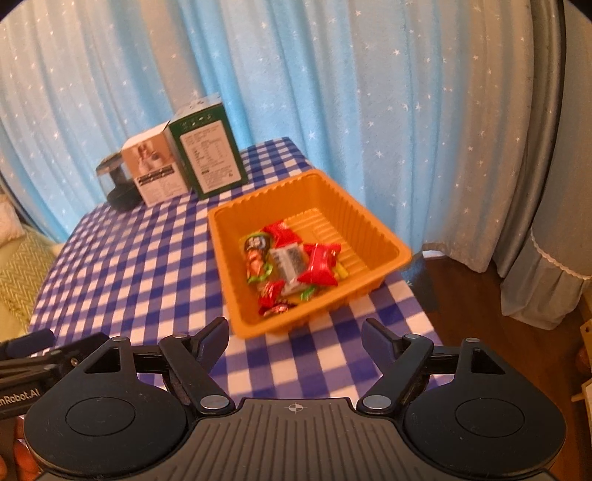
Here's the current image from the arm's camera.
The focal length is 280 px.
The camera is 29.7 cm above the tabletop.
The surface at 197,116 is 19.2 cm above the tabletop.
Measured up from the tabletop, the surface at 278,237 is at 2.1 cm.
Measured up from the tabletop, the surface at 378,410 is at 23.1 cm.
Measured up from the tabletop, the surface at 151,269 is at 0.0 cm.
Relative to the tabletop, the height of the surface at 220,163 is 7.3 cm.
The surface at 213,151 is 10.4 cm above the tabletop.
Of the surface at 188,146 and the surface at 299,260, the surface at 188,146 is higher.
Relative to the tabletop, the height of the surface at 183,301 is 0.0 cm.
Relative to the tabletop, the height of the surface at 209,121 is 17.3 cm.
